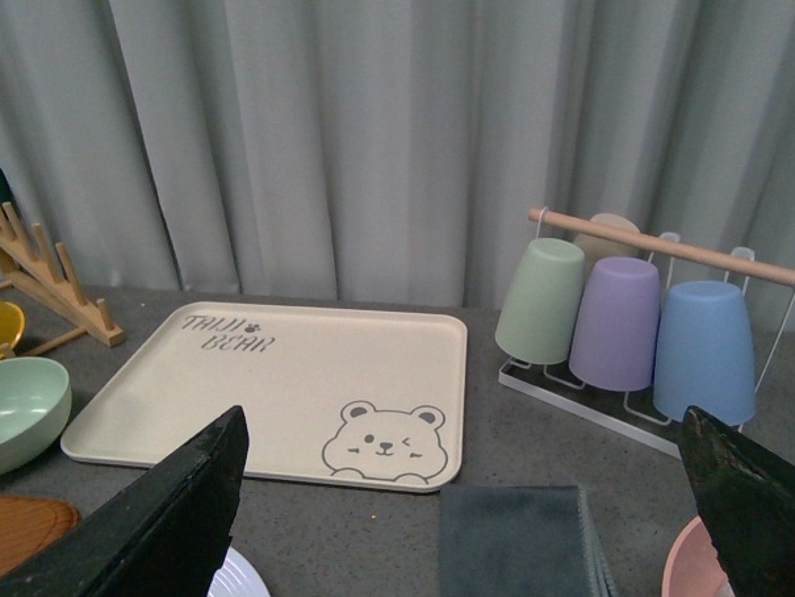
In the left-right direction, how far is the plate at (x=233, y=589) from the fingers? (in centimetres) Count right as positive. -12.5
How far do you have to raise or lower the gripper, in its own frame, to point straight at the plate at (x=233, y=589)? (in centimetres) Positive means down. 26.3
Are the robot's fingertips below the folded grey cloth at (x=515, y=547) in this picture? no
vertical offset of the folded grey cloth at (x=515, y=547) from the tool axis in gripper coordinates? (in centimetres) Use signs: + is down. 28.0
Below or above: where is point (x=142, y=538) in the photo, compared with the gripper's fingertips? below
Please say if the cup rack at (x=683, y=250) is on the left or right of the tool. right
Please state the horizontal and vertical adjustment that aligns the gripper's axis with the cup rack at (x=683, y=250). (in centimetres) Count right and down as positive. 23.1, 12.0
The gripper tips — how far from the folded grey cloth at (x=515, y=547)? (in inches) 13.1
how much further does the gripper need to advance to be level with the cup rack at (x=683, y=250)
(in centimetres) 34.5
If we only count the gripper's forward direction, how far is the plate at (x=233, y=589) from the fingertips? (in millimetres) 124
